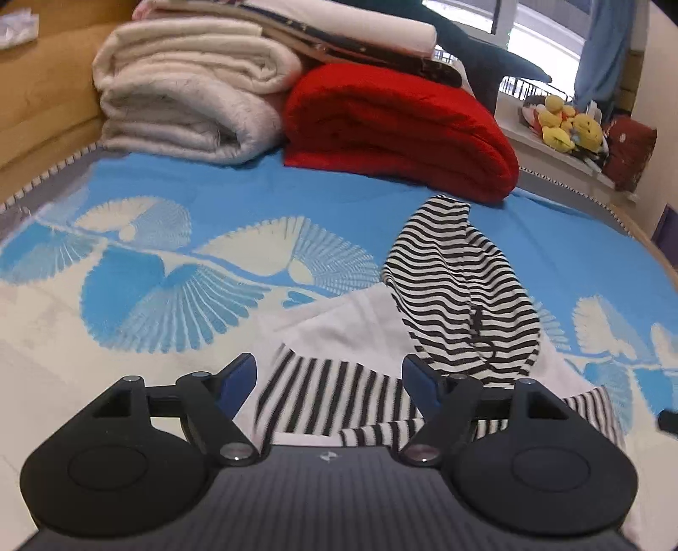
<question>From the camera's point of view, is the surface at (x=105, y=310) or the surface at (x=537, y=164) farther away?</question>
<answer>the surface at (x=537, y=164)</answer>
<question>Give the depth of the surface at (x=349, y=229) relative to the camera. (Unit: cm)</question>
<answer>50.3 centimetres</answer>
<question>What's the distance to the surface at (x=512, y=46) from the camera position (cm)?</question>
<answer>128.9 centimetres</answer>
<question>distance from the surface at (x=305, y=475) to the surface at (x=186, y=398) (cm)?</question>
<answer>4.6 centimetres</answer>
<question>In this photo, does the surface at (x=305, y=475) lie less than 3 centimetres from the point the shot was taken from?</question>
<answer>no</answer>
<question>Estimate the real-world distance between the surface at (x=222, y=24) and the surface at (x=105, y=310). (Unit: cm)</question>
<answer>66.1 centimetres</answer>
